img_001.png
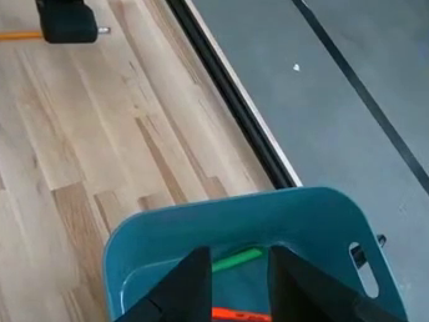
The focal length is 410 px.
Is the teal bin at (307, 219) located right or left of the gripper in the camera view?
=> right
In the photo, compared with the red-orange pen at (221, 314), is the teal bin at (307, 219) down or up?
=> up
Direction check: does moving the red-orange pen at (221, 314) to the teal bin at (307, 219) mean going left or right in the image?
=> right
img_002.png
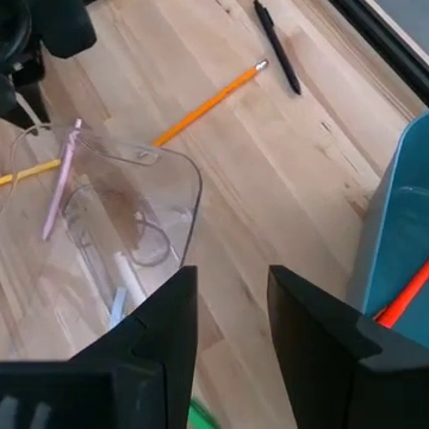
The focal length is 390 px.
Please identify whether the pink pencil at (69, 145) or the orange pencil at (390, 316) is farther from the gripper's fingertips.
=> pink pencil
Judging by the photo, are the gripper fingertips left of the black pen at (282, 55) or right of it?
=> left
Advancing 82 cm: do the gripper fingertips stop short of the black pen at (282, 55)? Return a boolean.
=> false
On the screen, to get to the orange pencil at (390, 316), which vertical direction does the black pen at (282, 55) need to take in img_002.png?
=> down
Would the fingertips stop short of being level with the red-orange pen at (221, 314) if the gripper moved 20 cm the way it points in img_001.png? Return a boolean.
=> true
